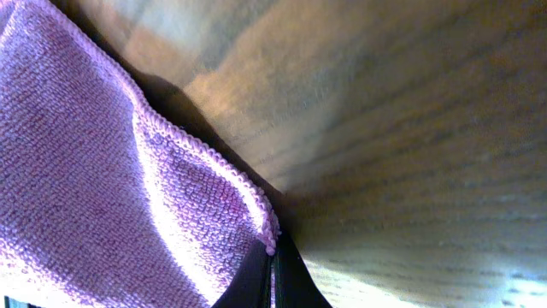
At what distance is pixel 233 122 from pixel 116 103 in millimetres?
62

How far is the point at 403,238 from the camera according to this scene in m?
0.06

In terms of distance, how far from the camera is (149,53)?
0.300ft

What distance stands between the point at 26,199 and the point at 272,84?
0.11 metres

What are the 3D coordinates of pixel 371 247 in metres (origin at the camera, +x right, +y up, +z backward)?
(0.025, -0.024, -0.069)

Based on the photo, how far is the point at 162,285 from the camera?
0.372 ft

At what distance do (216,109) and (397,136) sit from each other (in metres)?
0.05

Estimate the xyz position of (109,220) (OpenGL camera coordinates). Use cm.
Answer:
(-6.7, -2.8, -11.4)

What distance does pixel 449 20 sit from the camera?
0.04m

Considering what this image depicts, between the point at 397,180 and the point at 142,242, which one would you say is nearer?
the point at 397,180

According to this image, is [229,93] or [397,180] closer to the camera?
[397,180]

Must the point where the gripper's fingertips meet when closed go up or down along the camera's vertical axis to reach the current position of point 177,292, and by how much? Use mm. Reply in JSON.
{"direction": "down", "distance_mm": 22}

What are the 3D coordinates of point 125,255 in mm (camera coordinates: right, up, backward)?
(-60, -42, -114)

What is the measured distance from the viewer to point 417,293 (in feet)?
0.22

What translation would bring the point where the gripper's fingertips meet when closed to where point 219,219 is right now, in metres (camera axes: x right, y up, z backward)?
(-0.018, 0.011, -0.003)

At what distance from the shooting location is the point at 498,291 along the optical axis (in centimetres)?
5.2

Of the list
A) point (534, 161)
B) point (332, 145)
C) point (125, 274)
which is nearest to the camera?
point (534, 161)

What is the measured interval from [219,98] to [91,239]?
0.274ft

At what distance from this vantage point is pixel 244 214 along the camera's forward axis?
9.4 centimetres

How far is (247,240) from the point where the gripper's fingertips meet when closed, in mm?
9

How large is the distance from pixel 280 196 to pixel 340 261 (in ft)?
0.08

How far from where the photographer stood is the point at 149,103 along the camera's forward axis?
10.8 cm

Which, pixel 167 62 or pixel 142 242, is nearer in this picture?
pixel 167 62

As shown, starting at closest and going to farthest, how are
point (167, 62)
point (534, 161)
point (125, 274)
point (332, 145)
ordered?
point (534, 161) < point (332, 145) < point (167, 62) < point (125, 274)

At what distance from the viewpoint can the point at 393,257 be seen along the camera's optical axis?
65mm

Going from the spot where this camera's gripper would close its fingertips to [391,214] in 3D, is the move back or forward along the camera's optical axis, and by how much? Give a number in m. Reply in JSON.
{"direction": "back", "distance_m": 0.035}
